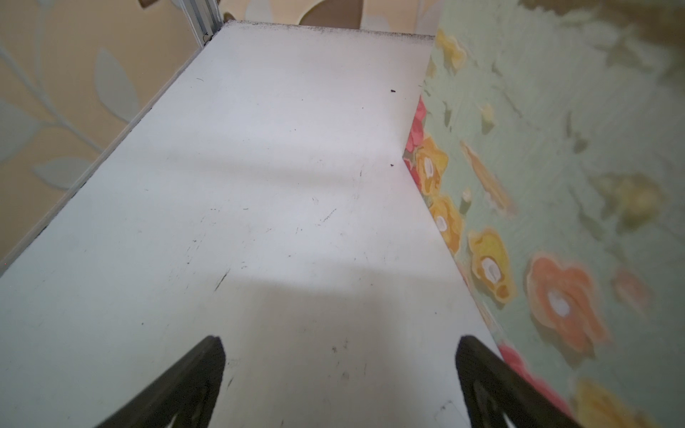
how far is it the surface at 413,256 to the surface at 603,340
91 millimetres.

Which one is closer to the lens, the surface at 298,213 or the surface at 603,340, in this image?
The surface at 603,340.

How much distance lies between the surface at 252,253 and the surface at 249,391, point to point?
75 millimetres.

Which lies at a shorter distance from the camera: the surface at 457,47 or the surface at 413,256?
The surface at 457,47.

Depth estimate for the surface at 163,25, please.
327 millimetres.

Camera distance of the surface at 249,391?
126 millimetres.

Depth to the surface at 252,253, please.
165 millimetres.

How far is the surface at 298,213 located from the surface at 163,25?
353 millimetres.

